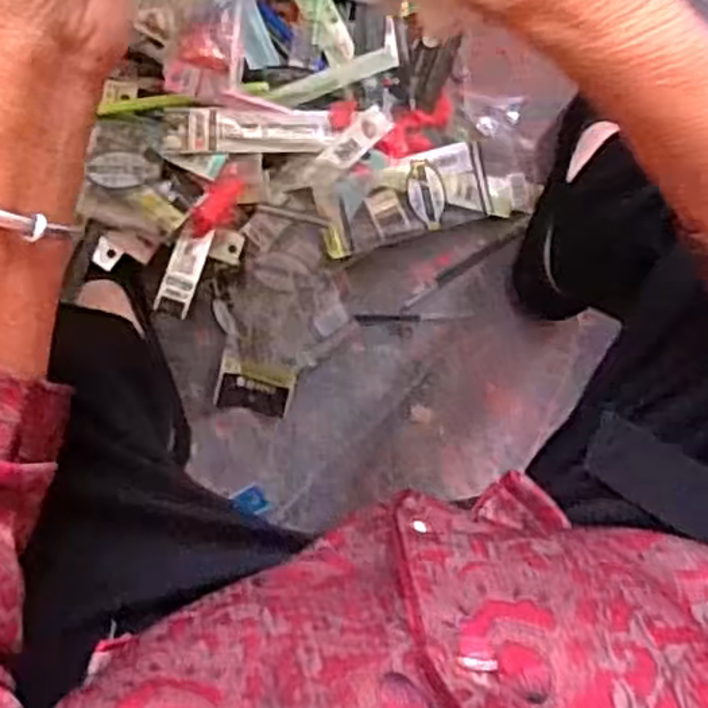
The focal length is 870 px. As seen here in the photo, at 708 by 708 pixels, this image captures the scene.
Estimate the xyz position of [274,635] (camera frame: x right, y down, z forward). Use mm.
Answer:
(-24, 79, 272)

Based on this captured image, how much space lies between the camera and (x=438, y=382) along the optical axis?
2.543 feet

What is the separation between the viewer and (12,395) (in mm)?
265

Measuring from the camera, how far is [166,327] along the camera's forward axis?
28.67 inches

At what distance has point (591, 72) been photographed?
235 millimetres

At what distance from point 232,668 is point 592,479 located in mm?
195

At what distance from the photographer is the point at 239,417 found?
0.758 meters

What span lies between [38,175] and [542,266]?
1.622 ft

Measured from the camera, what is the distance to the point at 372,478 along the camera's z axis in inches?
30.69

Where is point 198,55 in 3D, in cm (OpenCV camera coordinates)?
(-12.2, -23.6, 64.7)

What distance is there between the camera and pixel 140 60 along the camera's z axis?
0.666 meters

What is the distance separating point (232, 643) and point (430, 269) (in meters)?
0.512

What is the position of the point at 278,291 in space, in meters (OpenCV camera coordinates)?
(-0.064, -0.056, 0.728)

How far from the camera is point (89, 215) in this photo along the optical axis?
2.221 feet

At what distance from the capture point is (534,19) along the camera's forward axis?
22.6cm
